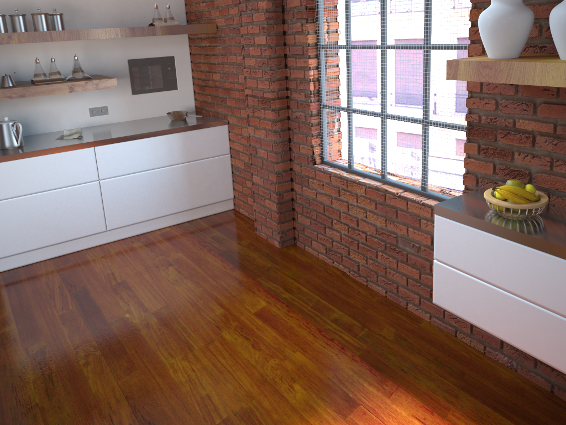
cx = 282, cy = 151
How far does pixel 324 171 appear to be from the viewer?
332 centimetres

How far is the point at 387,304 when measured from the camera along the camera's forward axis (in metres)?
2.91

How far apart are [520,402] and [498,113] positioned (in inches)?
49.8

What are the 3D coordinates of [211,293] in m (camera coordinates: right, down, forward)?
(-0.46, 0.92, 3.15)

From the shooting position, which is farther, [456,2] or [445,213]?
[456,2]

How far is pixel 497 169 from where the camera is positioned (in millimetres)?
2192

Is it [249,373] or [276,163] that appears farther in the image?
[276,163]

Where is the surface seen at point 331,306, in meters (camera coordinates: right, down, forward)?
(0.29, 0.93, 2.93)

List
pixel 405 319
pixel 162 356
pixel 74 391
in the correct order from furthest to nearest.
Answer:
pixel 405 319 > pixel 162 356 > pixel 74 391

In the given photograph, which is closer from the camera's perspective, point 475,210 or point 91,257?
point 475,210

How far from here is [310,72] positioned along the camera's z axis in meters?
3.25

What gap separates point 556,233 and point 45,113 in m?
3.97

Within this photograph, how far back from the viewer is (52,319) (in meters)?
2.95

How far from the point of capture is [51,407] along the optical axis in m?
2.25

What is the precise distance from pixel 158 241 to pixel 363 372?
2.18 m

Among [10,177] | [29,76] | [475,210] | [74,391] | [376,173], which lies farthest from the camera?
[29,76]

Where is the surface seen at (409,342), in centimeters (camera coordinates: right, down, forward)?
(67, 101, 256)

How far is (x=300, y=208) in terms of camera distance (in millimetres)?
3644

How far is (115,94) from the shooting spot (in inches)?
178

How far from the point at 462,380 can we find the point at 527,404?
27 centimetres

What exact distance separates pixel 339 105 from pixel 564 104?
4.96 ft

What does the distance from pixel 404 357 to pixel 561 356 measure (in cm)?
87

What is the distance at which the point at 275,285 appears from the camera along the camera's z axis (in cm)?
320
